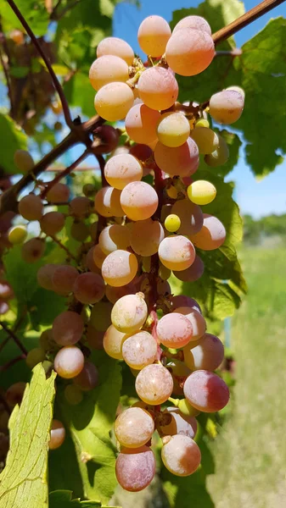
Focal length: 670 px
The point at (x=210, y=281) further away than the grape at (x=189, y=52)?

Yes.

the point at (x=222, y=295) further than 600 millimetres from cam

No.

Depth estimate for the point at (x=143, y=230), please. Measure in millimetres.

240 millimetres from the camera.

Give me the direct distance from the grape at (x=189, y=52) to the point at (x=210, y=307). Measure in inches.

Somewhere around 5 inches.

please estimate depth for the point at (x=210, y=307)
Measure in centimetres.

Roughly 31 centimetres.

